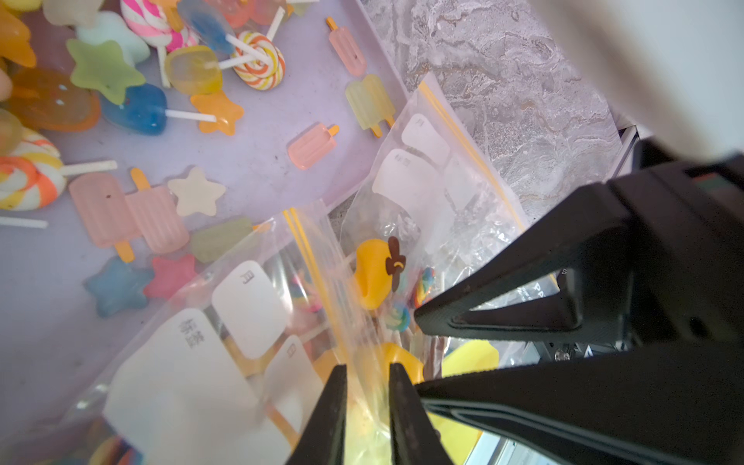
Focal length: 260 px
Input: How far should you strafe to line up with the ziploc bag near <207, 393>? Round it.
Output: Close to 5 centimetres to the left.
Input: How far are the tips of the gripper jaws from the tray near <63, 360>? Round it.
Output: 12 centimetres from the fingertips.
